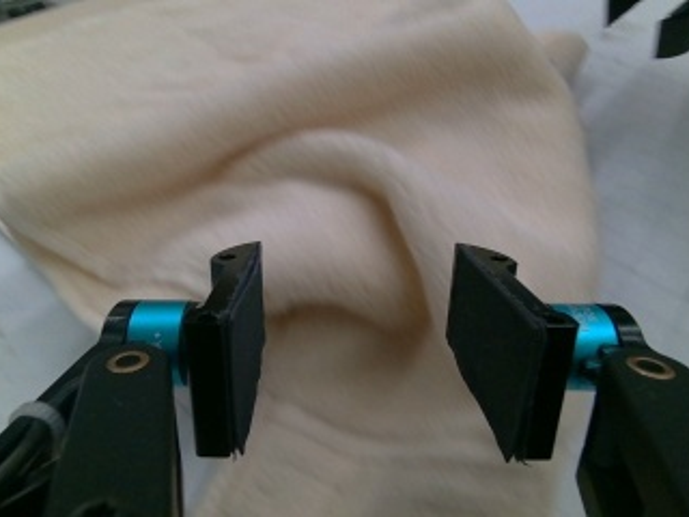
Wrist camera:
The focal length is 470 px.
- which one closer to camera, the surface at (x=115, y=371) or the surface at (x=52, y=380)?
- the surface at (x=115, y=371)
- which one closer to camera, the surface at (x=162, y=26) or the surface at (x=18, y=326)?
- the surface at (x=18, y=326)
- which one closer to camera, the surface at (x=87, y=22) or the surface at (x=119, y=85)?
- the surface at (x=119, y=85)
- How far does the surface at (x=119, y=85) sit from the surface at (x=87, y=22) (centimetres)? Round it.
- about 10 centimetres
